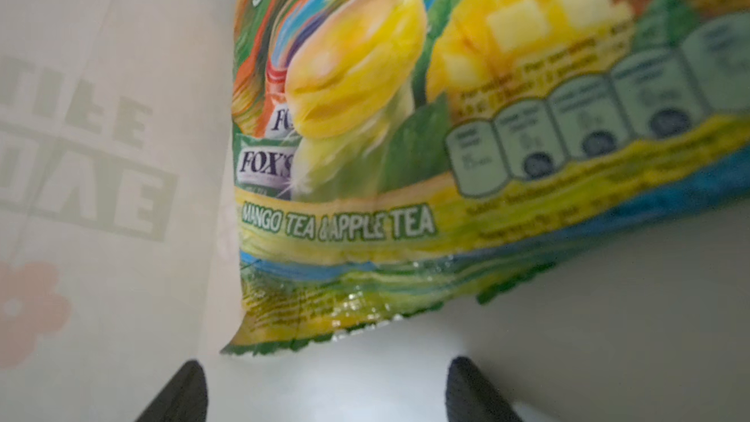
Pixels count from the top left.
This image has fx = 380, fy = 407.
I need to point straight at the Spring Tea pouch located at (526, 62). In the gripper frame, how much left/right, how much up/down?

Right by 37 mm and up by 71 mm.

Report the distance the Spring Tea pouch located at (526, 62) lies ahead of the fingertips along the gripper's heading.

10 mm.

